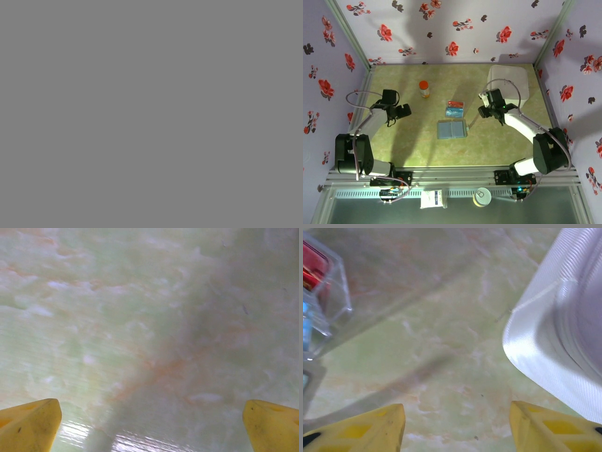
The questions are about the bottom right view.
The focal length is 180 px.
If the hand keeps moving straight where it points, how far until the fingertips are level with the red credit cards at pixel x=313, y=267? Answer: About 7.1 centimeters
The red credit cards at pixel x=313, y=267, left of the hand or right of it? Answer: Left
